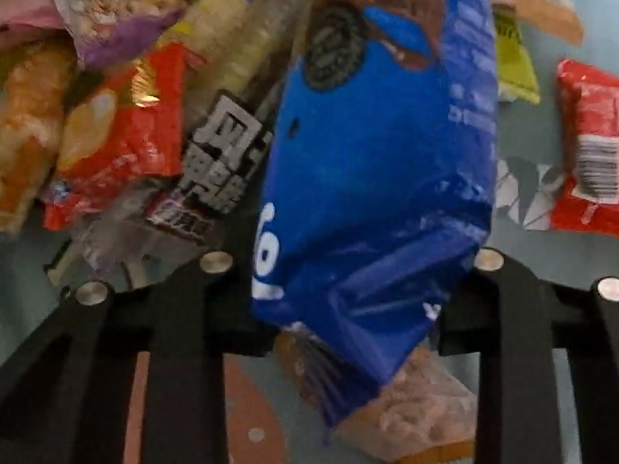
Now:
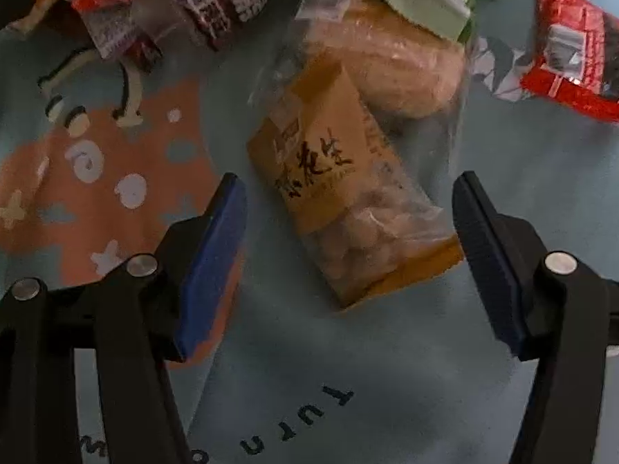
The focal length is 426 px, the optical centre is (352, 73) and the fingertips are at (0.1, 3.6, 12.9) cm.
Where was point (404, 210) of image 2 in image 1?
[438, 401]
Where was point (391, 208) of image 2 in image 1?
[423, 402]
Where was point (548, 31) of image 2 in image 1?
[576, 143]
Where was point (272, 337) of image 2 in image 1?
out of view
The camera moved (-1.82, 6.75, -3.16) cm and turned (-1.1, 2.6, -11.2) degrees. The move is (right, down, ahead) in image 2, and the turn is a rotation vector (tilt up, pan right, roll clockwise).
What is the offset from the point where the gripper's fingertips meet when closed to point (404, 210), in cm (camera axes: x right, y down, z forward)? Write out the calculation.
Match in image 1: (438, 401)
Lens distortion: too large to triangulate
Estimated depth ≈ 14.6 cm
Right of the camera ≈ 1.9 cm
Down from the camera ≈ 4.9 cm
From the fingertips = (right, down, depth) - fingertips = (1.9, 4.9, 14.6) - (0.1, 3.6, 12.9) = (1.8, 1.3, 1.7) cm
Would closing now pinch that exact spot? maybe
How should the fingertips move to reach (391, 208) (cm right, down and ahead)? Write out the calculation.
Match in image 1: (423, 402)
Lens distortion: too large to triangulate
Estimated depth ≈ 14.5 cm
Right of the camera ≈ 1.4 cm
Down from the camera ≈ 4.8 cm
From the fingertips = (right, down, depth) - fingertips = (1.4, 4.8, 14.5) - (0.1, 3.6, 12.9) = (1.3, 1.2, 1.6) cm
Would closing now pinch that exact spot? maybe
